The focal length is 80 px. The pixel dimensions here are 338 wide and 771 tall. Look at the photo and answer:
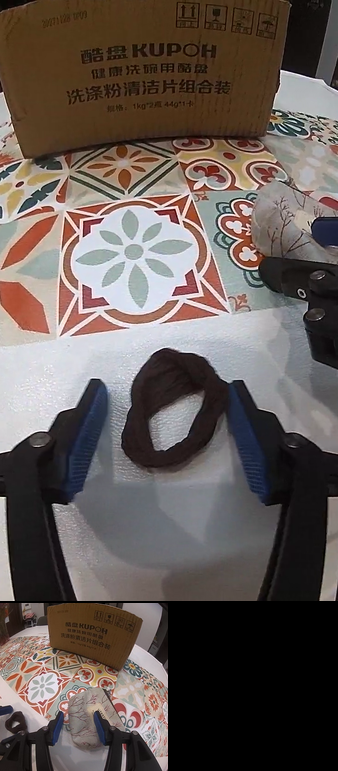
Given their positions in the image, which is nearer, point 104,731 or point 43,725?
point 104,731

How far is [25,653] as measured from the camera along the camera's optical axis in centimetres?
22.4

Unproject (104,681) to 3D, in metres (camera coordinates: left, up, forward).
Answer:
(-0.045, 0.012, 0.173)

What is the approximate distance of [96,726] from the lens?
9.7cm

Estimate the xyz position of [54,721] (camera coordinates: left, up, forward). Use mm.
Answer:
(36, -42, 86)

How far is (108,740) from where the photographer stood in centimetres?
6.2

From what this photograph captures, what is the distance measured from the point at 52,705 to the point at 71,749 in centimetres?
8.1

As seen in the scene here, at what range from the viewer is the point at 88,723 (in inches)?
4.15

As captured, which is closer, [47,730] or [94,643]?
[47,730]

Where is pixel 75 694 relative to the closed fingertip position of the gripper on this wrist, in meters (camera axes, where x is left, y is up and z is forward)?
(0.009, 0.031, 0.020)

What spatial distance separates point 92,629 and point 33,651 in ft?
0.72

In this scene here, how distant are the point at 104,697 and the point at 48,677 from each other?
0.411 feet

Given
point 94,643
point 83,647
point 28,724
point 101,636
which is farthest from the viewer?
point 83,647

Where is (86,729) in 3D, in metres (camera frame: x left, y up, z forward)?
(-0.005, -0.059, 0.099)

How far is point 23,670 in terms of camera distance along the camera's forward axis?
6.74 inches

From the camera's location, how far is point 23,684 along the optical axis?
0.14 metres

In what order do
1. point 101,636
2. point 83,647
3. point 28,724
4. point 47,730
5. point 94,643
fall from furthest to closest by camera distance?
point 83,647
point 94,643
point 101,636
point 28,724
point 47,730

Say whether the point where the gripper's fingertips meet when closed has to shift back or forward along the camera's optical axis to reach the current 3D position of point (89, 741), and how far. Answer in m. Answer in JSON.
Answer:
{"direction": "back", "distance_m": 0.043}

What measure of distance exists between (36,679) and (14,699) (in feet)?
0.24

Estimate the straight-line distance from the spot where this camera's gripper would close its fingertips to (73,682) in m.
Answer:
0.06

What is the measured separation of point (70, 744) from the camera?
0.315 feet

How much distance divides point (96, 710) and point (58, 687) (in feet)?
0.27

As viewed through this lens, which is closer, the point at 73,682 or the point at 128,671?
the point at 73,682

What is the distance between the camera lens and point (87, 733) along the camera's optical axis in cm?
9.5

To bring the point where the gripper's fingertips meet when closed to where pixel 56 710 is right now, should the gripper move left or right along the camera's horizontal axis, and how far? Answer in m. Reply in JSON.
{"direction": "left", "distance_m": 0.038}

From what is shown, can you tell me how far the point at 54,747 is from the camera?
8.9 centimetres

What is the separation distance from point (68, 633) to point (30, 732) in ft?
0.76
